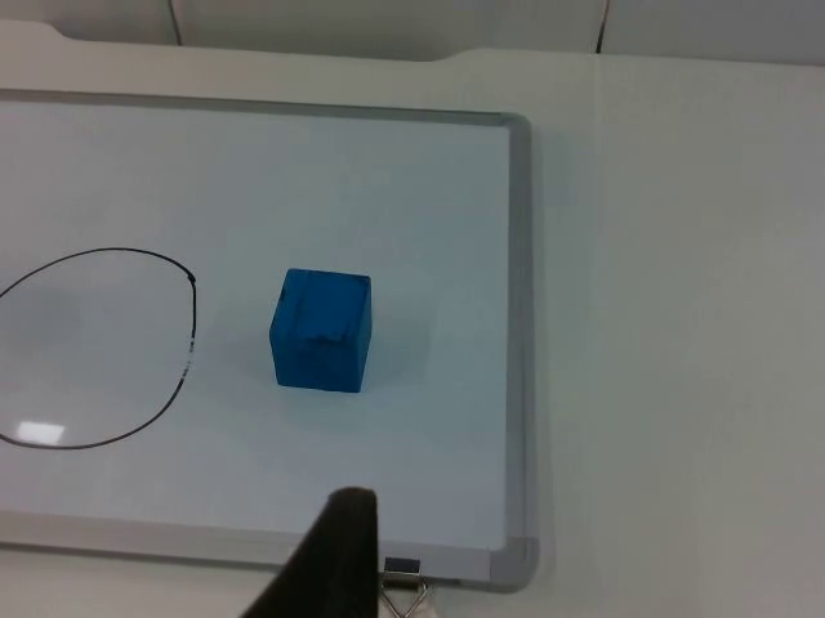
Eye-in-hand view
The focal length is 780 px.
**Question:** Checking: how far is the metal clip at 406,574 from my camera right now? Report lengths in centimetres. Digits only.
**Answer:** 38.4

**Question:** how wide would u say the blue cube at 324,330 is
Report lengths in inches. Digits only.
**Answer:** 2.3

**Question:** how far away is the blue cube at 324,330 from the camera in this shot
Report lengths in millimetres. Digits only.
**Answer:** 425

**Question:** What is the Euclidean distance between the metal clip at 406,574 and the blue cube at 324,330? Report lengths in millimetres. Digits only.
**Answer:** 134

